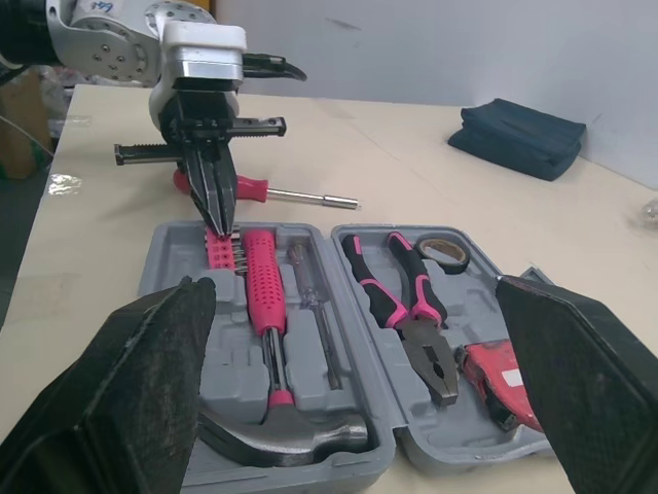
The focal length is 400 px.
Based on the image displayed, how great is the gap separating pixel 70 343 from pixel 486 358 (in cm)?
22.2

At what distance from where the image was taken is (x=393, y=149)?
58.1 centimetres

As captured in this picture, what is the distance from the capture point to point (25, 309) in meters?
0.23

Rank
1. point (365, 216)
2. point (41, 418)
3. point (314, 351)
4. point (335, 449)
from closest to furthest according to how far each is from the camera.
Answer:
point (41, 418) < point (335, 449) < point (314, 351) < point (365, 216)

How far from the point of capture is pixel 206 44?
0.774ft

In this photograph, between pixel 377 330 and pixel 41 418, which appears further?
pixel 377 330

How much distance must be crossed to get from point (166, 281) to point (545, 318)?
0.23 meters

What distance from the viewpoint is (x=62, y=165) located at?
381 mm

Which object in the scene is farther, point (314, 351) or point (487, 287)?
point (487, 287)

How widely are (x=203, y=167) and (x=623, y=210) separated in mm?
534

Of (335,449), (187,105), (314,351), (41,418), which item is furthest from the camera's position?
(187,105)

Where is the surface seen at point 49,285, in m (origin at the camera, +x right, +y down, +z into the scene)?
(-0.171, 0.022, 0.245)

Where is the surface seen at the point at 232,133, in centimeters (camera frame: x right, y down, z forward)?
(-7.3, -8.8, 30.5)

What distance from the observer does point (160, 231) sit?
0.27 metres

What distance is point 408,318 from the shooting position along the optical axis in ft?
0.81

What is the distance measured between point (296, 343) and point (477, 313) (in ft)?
0.41

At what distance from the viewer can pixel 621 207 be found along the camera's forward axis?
0.53 meters

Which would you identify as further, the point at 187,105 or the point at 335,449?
the point at 187,105

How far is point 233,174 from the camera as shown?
296 millimetres

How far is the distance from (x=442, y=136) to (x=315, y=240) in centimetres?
46.9

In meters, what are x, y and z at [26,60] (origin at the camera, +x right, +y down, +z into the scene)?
(-0.226, -0.141, 0.299)

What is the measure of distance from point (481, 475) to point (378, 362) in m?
0.07

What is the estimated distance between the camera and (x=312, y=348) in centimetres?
21.5
